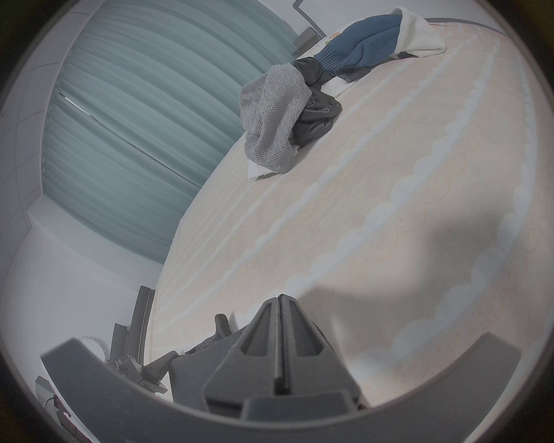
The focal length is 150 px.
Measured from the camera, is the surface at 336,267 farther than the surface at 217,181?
no
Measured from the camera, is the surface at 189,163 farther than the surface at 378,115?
yes
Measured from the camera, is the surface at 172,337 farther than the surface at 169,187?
no
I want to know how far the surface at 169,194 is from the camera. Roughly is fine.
139 centimetres
